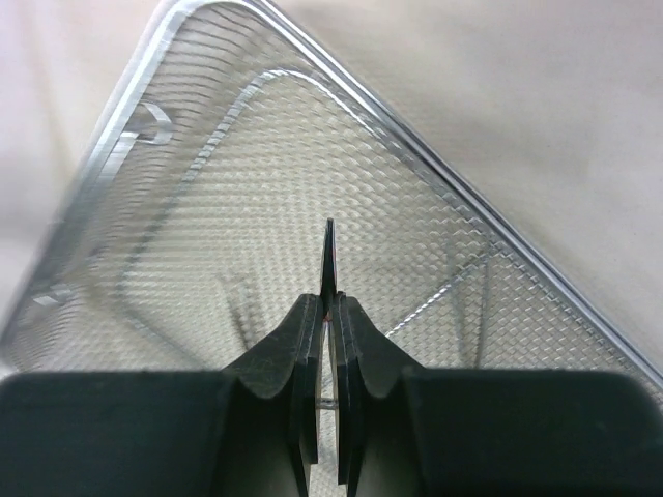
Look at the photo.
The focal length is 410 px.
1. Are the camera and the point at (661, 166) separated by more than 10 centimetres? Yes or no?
Yes.
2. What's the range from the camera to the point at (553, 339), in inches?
9.7 inches.
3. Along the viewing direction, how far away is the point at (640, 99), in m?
0.186 metres.
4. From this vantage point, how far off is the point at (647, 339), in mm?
237 millimetres.
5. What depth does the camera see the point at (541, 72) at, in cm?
18.7 centimetres.
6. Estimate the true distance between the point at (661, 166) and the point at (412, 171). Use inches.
4.7 inches.
